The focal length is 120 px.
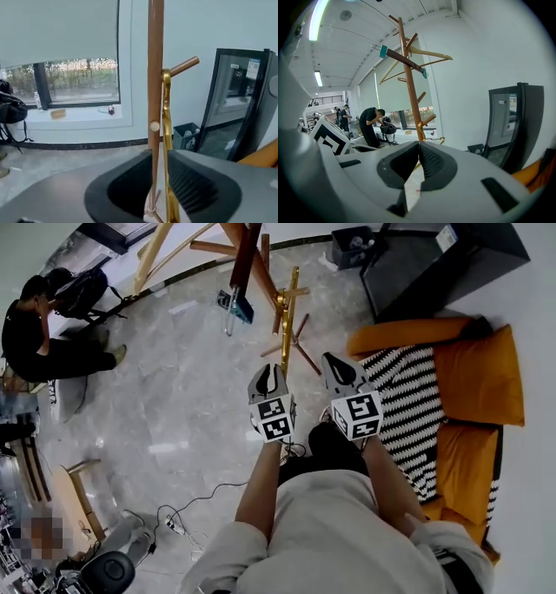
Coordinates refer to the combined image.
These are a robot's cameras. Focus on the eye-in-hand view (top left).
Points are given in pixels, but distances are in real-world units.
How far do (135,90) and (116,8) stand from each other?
2.642 ft

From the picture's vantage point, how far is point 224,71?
629 mm

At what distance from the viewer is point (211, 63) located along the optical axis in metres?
0.983

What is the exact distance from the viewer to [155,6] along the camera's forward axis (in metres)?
0.166

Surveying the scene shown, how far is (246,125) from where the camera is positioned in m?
0.526

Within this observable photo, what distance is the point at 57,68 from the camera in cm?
115.8

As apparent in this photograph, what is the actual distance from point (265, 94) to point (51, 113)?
1.770m

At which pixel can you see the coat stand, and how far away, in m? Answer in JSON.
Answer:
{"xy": [155, 9], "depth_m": 0.169}

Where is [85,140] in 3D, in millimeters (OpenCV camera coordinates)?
(-561, 309, 1228)

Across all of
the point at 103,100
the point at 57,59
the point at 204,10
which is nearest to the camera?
the point at 204,10

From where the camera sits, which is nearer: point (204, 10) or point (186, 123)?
point (204, 10)

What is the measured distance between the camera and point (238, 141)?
1.931ft

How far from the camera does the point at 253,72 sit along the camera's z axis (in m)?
0.423

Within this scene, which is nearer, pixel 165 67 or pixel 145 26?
pixel 145 26

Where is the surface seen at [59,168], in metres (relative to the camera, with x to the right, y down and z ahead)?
(-0.776, 0.571, 1.048)

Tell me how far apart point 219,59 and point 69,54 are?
4.298 feet

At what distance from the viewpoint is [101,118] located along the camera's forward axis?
45.45 inches

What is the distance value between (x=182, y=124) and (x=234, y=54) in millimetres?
898
